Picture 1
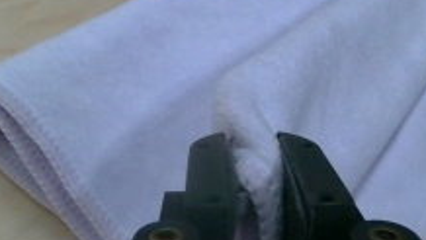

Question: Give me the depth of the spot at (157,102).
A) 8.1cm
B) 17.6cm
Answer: B)

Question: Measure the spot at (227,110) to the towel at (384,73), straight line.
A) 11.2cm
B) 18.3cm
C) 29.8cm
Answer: A)

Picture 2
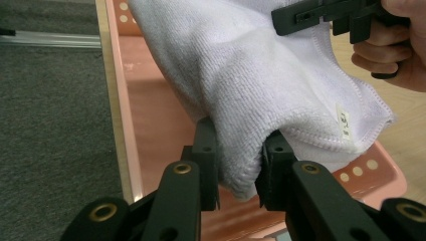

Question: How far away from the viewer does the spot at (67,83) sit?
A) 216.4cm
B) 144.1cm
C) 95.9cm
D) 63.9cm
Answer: C)

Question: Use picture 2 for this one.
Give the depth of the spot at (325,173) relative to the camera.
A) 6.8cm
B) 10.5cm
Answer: A)

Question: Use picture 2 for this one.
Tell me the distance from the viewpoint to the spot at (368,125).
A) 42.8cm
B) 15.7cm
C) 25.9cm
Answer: B)

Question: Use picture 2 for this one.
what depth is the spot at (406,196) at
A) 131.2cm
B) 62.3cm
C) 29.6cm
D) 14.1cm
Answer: C)

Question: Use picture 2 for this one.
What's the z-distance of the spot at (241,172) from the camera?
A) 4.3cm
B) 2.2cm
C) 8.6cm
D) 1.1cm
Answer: C)

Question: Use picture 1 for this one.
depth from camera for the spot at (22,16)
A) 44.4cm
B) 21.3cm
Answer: B)

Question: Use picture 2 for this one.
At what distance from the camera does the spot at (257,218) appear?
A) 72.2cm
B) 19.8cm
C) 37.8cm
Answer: B)

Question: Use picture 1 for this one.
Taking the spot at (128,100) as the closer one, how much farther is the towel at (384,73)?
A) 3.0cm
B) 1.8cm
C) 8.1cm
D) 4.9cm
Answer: A)

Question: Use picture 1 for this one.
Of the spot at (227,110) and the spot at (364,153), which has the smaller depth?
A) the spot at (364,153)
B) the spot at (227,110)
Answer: B)

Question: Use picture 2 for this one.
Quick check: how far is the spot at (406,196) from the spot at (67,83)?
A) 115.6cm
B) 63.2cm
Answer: A)

